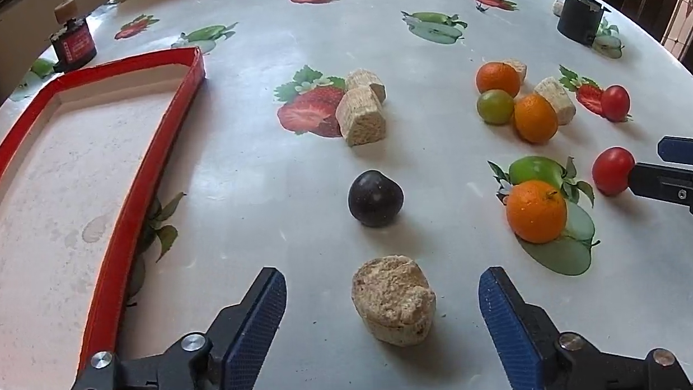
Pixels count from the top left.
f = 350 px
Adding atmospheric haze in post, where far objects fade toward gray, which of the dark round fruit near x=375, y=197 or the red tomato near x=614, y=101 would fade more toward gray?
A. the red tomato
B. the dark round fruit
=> A
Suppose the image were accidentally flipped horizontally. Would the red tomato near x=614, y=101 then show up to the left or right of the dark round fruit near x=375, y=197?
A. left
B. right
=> A
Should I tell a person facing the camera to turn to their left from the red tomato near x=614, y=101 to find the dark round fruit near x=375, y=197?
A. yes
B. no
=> B
